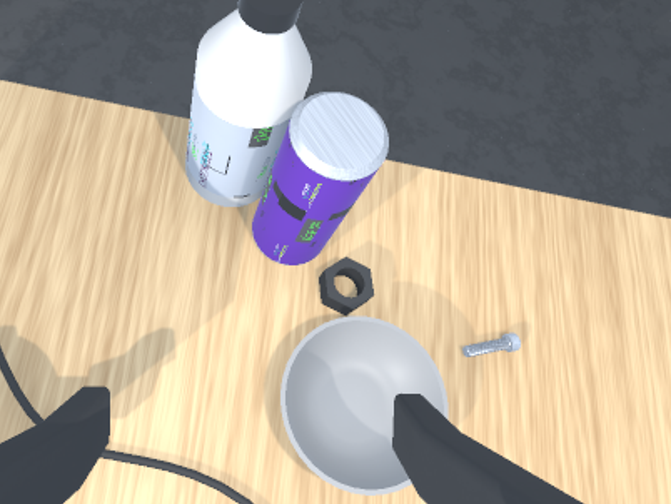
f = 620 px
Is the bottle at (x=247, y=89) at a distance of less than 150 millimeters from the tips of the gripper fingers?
no
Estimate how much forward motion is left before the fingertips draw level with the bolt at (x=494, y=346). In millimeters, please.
around 265 millimeters
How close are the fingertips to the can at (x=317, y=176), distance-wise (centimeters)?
around 17.9 centimeters
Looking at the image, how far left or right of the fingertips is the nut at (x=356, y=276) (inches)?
right 2.7 inches
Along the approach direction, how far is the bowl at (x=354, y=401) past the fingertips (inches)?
around 9.4 inches
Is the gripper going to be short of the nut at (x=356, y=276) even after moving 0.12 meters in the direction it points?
yes
